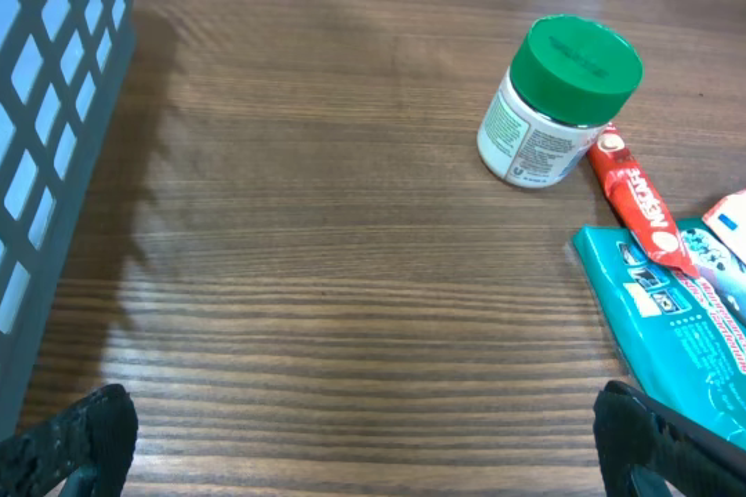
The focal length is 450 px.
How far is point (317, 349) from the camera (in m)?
0.226
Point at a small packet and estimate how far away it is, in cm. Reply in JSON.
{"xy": [629, 188], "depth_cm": 29.0}
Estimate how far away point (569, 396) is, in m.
0.232
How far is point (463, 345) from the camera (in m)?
0.238
